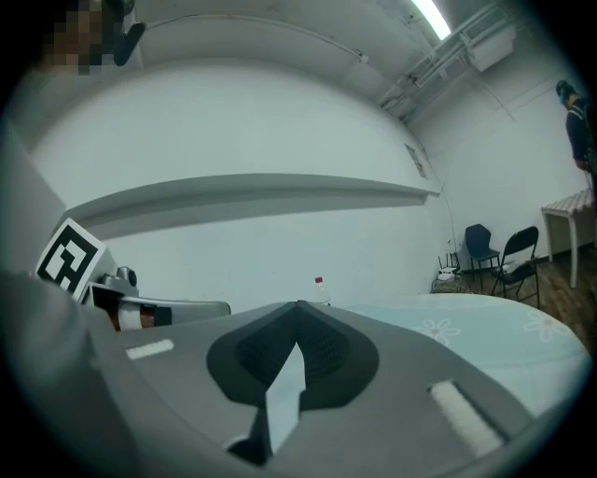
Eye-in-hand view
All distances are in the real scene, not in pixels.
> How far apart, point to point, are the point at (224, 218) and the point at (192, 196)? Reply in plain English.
Around 21.9 cm, point to point.
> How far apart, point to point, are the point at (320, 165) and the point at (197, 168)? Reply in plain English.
Around 63.9 cm, point to point.
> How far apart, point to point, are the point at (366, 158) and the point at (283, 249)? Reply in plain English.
Around 95.7 cm, point to point.
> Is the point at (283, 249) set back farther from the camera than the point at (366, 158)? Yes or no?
No.
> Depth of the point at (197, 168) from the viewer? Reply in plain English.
It's about 50.9 cm away.
